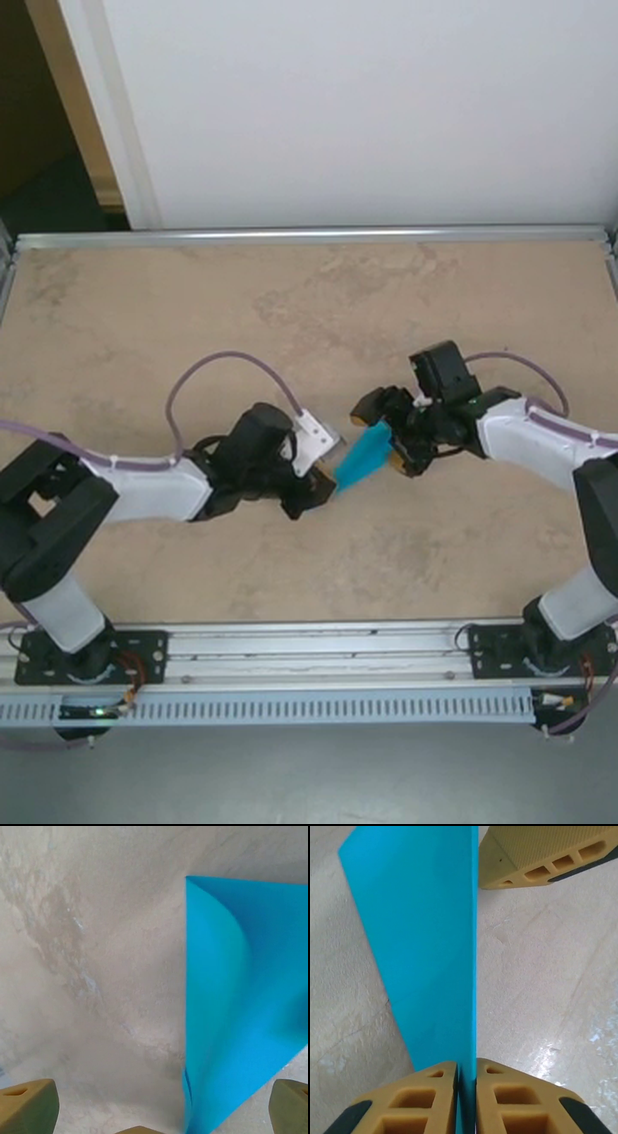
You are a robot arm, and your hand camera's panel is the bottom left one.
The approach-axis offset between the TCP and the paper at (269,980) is 0.026 metres.
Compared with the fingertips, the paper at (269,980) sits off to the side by 0.039 metres right.
